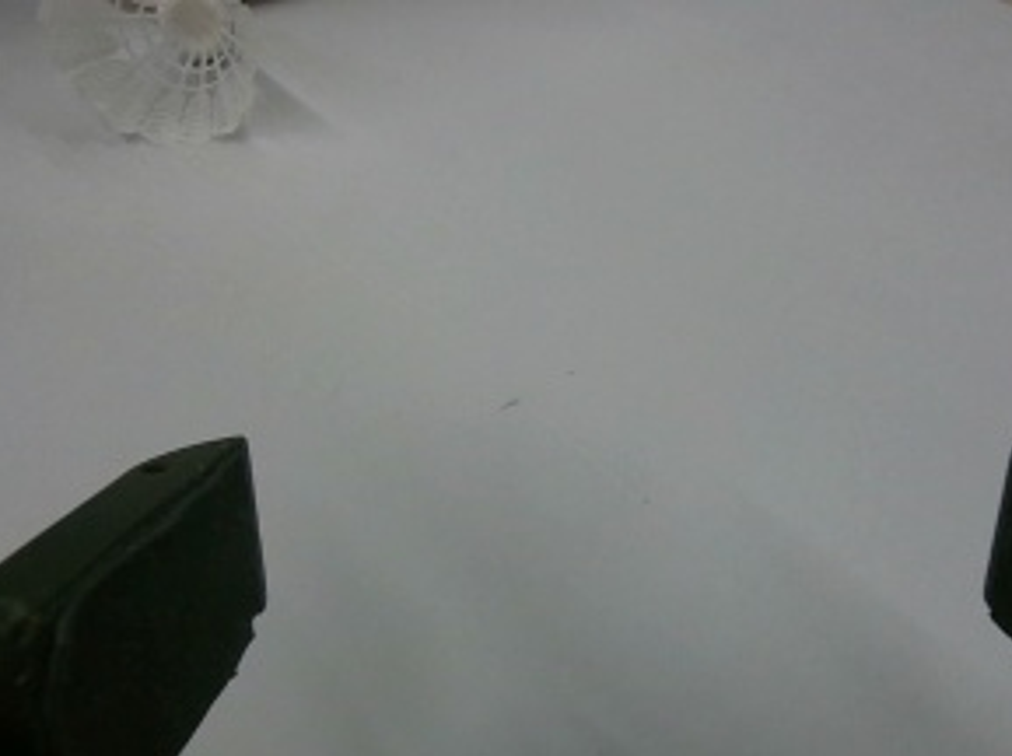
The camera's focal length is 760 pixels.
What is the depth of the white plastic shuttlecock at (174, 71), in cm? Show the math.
Real span ≈ 6.1 cm
Opposite edges: (68, 71), (253, 71)
Span in pixels = 253 − 68 = 185 px
Distance = focal length × real span / span in pixels = 760 × 6.1 / 185 = 25.1 cm
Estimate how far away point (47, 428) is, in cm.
17.5
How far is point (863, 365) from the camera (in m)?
0.205
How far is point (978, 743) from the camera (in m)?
0.141
